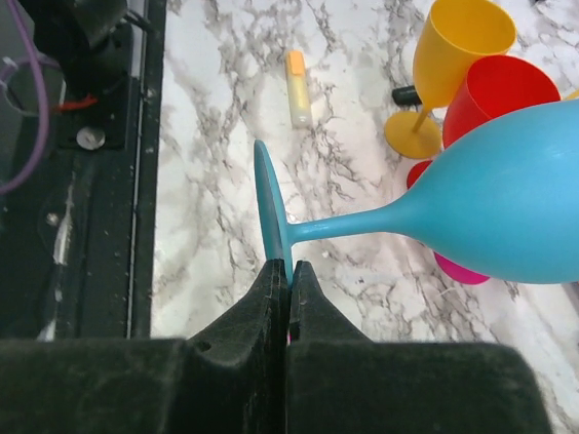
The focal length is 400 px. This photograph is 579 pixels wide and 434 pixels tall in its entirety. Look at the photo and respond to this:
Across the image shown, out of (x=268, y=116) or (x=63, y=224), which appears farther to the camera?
(x=268, y=116)

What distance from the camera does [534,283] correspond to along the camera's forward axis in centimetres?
15.9

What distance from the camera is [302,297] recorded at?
0.103 metres

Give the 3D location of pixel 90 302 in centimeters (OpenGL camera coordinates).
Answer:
(-18.9, -8.1, -38.9)

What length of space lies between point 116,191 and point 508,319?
441 mm

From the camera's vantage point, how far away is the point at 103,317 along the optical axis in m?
0.384

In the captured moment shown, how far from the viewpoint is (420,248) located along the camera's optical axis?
0.440 metres

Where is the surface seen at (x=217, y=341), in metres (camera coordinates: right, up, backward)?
(-0.014, -0.024, -0.077)

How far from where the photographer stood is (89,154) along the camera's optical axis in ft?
1.494

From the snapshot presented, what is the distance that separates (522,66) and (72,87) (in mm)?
473

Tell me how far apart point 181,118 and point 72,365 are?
0.489m

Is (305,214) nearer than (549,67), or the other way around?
(305,214)

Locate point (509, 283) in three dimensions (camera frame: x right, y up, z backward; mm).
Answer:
(243, -74, -430)

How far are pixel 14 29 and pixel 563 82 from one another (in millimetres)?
764

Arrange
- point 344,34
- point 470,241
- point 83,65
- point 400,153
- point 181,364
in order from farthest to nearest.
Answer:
point 344,34, point 400,153, point 83,65, point 470,241, point 181,364

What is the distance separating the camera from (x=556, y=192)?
13.5 centimetres

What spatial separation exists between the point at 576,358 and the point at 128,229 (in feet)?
1.587

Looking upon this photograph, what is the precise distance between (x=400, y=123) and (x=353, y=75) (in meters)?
0.098

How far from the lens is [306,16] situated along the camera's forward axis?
58.9 centimetres

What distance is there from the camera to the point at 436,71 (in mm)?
377

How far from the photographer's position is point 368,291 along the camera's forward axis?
1.357ft

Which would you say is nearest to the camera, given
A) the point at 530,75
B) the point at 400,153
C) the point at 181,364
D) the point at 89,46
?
the point at 181,364
